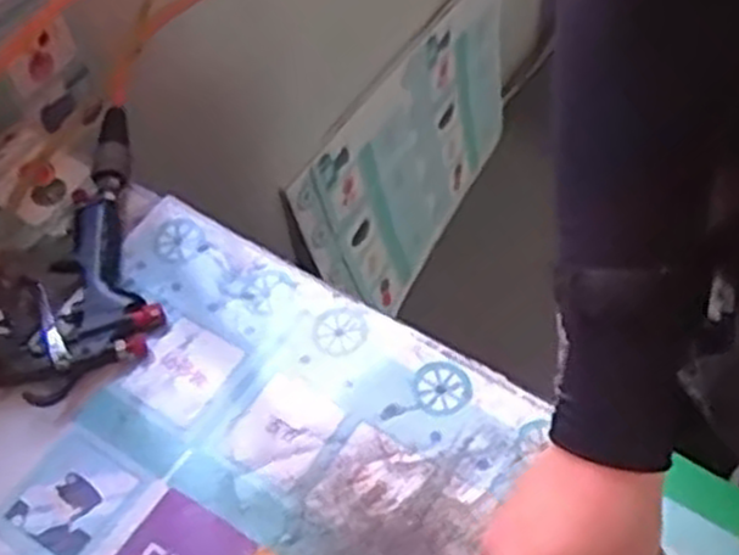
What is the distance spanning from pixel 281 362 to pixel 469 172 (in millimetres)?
950

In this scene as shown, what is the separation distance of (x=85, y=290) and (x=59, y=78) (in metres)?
0.20

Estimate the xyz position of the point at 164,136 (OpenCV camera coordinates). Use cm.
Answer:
(-21.0, -14.4, 98.1)

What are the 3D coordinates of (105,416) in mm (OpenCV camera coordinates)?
(-173, 91, 617)

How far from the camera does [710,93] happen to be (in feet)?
1.39

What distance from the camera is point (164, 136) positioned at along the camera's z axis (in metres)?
0.98

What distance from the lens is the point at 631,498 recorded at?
44.0 cm

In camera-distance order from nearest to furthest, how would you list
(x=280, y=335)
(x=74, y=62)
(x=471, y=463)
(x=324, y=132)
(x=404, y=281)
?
(x=471, y=463) < (x=280, y=335) < (x=74, y=62) < (x=324, y=132) < (x=404, y=281)

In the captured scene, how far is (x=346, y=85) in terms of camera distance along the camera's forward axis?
116.9cm

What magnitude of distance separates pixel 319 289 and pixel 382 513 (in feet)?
0.55

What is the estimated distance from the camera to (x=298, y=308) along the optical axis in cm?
65.1

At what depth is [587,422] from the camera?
0.47 metres

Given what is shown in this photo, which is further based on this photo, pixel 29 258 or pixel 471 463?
pixel 29 258

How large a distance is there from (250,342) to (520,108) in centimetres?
122.3

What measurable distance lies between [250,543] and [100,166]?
0.980 ft

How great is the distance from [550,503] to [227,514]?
0.720 ft

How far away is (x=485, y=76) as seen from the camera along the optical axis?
1.49 meters

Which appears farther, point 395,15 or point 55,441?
point 395,15

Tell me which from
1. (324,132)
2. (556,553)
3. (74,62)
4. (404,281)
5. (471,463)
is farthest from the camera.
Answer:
(404,281)

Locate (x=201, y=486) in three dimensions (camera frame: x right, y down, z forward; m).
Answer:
(-0.105, 0.130, 0.583)

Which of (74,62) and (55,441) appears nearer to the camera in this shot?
(55,441)

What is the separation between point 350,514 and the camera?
567 millimetres

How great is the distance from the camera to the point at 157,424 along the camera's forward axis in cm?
60.9
